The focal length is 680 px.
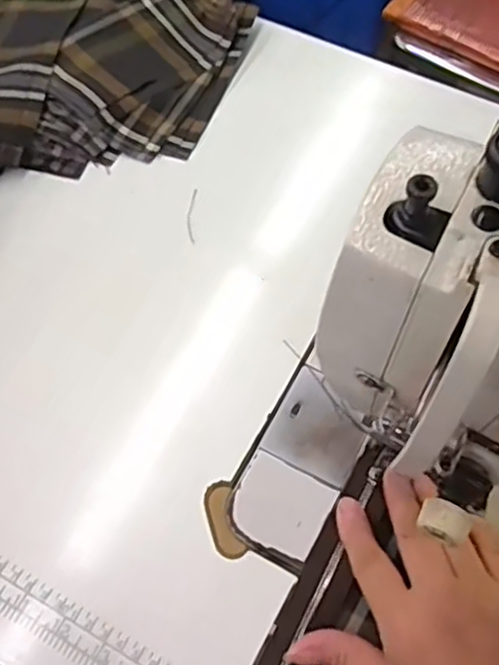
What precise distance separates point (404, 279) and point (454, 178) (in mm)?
42

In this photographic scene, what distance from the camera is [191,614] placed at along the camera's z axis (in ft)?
1.73

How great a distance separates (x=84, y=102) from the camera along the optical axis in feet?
1.74

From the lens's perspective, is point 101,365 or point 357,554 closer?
point 357,554

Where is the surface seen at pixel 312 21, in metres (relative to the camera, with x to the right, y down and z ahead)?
(0.109, -0.538, 1.146)

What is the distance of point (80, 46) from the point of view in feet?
1.80

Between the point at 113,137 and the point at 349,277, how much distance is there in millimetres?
355

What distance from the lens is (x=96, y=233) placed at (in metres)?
0.50

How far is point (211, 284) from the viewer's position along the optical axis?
52.1cm

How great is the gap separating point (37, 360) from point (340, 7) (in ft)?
2.97

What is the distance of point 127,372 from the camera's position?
51.7cm

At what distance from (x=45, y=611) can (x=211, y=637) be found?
19.2 centimetres

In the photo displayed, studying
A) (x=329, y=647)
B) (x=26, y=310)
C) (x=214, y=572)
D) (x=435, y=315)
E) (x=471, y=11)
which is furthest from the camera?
(x=471, y=11)

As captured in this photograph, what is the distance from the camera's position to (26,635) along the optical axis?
0.37 metres

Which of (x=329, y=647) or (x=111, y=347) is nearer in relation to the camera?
(x=329, y=647)

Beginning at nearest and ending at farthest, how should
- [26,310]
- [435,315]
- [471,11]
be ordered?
[435,315] → [26,310] → [471,11]

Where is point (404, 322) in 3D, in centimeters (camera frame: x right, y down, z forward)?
(5.4, -0.4, 23.5)

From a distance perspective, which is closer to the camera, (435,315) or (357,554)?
(435,315)

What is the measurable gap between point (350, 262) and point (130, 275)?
0.985 ft

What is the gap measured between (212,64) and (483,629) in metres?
0.48

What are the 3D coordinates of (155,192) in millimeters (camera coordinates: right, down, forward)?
(-72, -109, 520)

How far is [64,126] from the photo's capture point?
0.52m

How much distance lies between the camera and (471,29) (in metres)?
1.05
